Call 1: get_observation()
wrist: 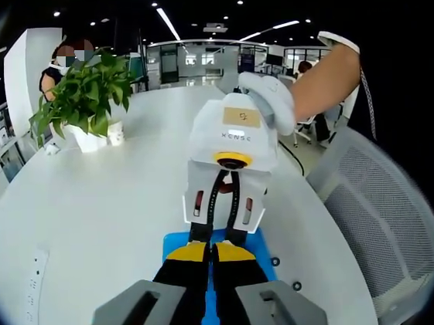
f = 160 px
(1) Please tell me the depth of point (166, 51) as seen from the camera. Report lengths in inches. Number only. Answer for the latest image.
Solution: 176.7
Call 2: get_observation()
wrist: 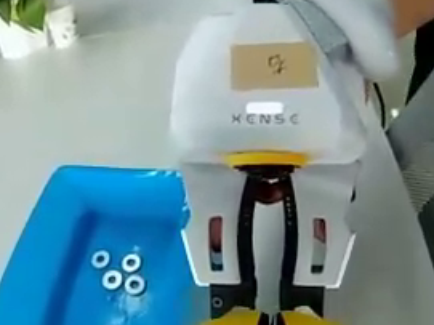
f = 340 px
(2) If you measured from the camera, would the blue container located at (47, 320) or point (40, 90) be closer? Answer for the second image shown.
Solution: blue container located at (47, 320)
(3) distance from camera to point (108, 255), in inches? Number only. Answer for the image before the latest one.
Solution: 7.2
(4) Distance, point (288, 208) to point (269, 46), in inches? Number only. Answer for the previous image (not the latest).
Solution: 251.8
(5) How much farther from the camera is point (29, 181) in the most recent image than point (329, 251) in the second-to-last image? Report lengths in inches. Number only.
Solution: 4.8
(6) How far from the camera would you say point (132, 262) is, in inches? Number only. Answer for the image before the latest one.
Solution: 7.2
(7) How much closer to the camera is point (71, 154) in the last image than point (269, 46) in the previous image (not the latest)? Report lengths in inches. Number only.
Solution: 168.3
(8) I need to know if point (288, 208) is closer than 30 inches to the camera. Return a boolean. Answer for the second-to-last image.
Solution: True
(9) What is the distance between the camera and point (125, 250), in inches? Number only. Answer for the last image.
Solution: 9.9
